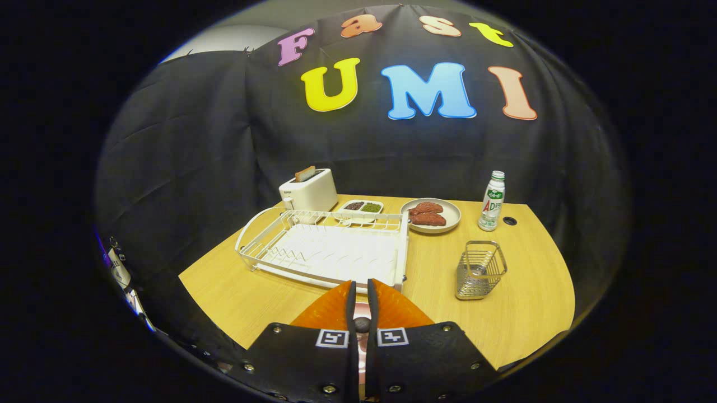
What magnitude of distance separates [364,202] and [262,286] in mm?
507

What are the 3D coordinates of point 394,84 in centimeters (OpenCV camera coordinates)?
(12.2, -56.1, 55.3)

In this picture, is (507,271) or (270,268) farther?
(270,268)

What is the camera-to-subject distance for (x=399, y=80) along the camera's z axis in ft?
1.77

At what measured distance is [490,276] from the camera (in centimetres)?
23.3

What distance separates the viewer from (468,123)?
536mm

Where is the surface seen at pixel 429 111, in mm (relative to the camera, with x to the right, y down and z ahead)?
(248, -423, 569)

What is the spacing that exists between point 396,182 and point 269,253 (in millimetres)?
576

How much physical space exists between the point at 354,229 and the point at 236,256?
16.53 inches

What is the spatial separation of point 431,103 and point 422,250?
0.60 m

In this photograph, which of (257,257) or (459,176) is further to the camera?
(459,176)

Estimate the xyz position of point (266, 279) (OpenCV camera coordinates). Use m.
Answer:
(-0.246, 0.206, 0.389)

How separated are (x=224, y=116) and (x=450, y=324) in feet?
3.83

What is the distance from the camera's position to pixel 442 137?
60.5 cm

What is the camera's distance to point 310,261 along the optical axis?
43.9 centimetres

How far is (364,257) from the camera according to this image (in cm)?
43.7

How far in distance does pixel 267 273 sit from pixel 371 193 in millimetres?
578

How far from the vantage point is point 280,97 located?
2.313 ft

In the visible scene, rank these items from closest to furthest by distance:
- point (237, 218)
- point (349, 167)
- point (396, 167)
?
1. point (396, 167)
2. point (349, 167)
3. point (237, 218)

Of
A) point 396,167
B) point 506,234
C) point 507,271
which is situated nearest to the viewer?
point 507,271

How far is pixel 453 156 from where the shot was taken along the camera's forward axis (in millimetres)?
623

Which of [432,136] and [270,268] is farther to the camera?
[432,136]

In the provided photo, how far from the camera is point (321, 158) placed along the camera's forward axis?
0.82m
